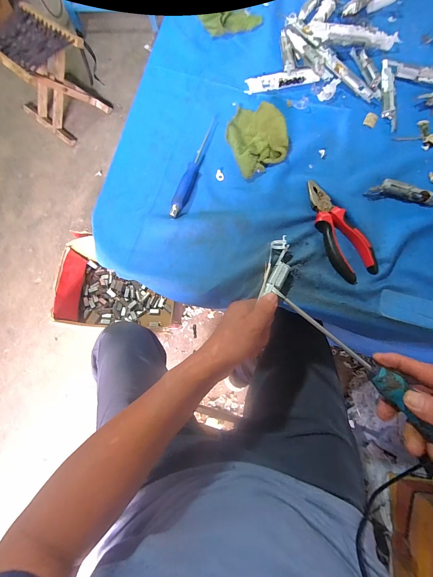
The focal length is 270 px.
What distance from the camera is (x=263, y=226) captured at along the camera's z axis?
386 millimetres

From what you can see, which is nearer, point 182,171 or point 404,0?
point 182,171

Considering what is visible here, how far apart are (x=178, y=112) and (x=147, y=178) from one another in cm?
14.2

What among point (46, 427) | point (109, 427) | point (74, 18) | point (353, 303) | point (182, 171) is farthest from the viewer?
point (74, 18)

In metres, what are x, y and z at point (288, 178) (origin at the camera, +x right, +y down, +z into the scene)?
(0.111, -0.173, 0.407)

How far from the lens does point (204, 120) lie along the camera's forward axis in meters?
0.431

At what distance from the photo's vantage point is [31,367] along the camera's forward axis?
0.933 m

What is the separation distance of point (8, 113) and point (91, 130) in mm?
382

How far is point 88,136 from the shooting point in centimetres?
117.1

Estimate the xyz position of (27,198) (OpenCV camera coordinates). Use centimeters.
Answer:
(-81.2, -39.3, 110.7)

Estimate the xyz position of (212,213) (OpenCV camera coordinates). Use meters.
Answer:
(-0.006, -0.115, 0.394)

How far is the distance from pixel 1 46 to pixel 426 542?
1972mm

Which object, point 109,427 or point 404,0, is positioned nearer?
point 109,427

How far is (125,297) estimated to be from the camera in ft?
3.206

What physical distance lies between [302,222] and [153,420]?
0.317 metres

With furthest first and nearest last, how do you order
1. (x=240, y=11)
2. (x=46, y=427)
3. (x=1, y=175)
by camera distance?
(x=1, y=175), (x=46, y=427), (x=240, y=11)

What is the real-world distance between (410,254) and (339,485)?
347 mm

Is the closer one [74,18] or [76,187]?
[76,187]

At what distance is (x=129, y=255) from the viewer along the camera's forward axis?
14.87 inches

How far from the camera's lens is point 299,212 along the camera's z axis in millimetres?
388

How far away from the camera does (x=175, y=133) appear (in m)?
0.426

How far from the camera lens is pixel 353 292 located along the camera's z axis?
365mm

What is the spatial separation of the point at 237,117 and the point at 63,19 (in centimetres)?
156.8
